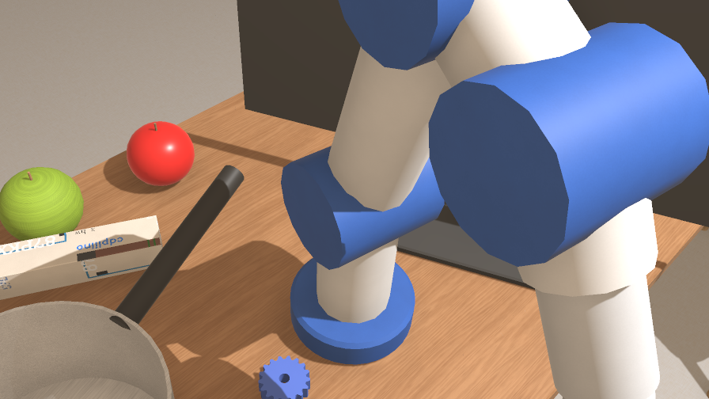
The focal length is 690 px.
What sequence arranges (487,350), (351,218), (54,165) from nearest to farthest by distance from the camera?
(351,218) → (487,350) → (54,165)

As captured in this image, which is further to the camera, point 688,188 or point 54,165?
point 54,165

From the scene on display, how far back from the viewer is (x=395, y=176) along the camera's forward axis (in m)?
0.493

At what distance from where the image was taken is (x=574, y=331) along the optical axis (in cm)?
36.1

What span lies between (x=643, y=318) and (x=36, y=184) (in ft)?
1.937

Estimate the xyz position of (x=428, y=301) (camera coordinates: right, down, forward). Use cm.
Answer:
(7.8, 10.7, 71.8)

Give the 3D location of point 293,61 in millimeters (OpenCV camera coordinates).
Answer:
(-65, -147, 731)

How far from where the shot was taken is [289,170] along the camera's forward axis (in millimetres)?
557

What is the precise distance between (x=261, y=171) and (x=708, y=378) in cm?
123.8

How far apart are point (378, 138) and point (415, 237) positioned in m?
0.322

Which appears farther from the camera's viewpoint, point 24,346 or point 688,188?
point 688,188

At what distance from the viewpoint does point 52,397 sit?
617 mm

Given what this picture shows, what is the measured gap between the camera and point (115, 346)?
58.9 cm

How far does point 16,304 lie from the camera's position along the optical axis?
27.09 inches

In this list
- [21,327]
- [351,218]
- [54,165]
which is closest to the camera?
[351,218]

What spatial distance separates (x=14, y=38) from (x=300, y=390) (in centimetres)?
216.5

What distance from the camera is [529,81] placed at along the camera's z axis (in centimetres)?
30.4

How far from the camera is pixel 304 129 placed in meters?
0.902

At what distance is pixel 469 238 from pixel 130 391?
0.386 m

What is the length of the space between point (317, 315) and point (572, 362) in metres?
0.325

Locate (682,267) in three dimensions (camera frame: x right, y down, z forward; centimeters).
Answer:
(85.0, 17.7, 177.7)

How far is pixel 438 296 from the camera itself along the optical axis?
72.4cm
